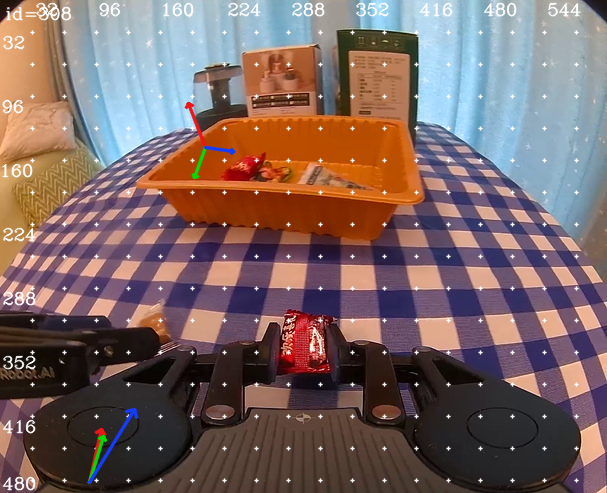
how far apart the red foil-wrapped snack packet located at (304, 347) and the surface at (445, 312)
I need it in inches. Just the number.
4.6
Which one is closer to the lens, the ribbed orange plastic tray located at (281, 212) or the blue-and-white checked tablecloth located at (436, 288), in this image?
blue-and-white checked tablecloth
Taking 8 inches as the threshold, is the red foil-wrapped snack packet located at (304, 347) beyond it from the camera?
Nope
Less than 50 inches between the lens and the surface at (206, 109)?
Yep
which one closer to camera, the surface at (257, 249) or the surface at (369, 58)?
surface at (257, 249)
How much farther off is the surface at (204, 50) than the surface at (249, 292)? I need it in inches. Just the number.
18.0
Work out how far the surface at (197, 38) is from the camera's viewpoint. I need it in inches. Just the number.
25.4
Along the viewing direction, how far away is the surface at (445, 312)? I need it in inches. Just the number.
7.3
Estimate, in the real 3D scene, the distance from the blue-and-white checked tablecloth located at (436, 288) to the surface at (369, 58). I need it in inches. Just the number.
13.5
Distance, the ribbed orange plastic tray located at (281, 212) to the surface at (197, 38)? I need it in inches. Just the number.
33.1
